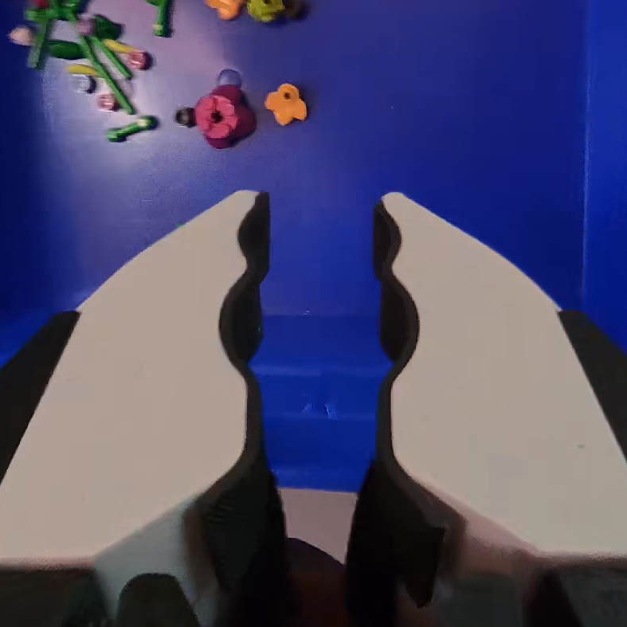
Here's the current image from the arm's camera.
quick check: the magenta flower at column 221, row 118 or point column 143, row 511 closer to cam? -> Point column 143, row 511.
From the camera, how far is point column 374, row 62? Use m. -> 0.224 m.
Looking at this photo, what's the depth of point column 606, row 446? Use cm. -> 7.5 cm.
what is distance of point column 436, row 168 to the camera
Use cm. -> 23.0 cm.
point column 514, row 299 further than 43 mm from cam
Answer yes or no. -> Yes.
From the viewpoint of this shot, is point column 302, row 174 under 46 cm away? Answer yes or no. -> Yes.
